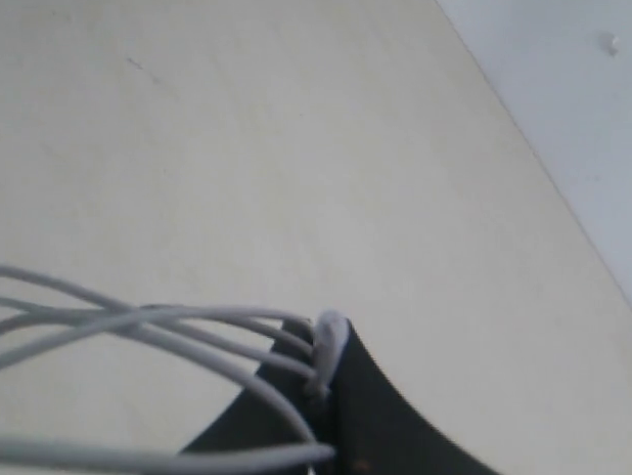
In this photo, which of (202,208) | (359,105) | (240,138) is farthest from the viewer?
(359,105)

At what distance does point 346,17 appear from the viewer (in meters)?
0.531

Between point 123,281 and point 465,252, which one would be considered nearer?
point 123,281

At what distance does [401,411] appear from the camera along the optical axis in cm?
8.0

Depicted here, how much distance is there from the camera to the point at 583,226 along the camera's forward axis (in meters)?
0.502

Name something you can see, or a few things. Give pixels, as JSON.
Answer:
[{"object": "strands", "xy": [141, 327]}]

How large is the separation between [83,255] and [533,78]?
0.436m

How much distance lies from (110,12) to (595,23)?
422 millimetres

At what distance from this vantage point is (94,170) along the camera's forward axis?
0.389 m

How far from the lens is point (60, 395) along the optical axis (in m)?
0.325

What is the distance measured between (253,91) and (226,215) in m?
0.129

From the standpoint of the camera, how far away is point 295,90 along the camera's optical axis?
1.554 feet

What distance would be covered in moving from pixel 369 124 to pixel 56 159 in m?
0.273

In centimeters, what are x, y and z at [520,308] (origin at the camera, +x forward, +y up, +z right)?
(45.2, -6.2, 18.0)

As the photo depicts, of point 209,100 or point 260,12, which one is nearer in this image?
point 209,100

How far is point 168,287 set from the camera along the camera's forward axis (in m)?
0.371

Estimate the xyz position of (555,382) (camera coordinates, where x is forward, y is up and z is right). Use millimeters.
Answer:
(433, -121, 201)

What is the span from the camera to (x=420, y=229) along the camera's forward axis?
0.454 metres
